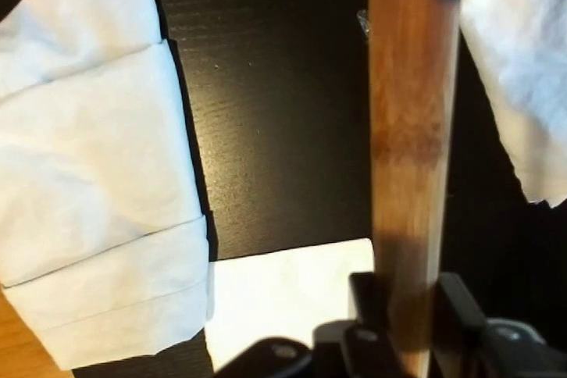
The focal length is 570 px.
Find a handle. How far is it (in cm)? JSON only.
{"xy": [412, 117], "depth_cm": 13.2}
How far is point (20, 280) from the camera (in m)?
0.50
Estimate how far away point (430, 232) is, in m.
0.15
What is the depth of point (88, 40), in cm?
44.8
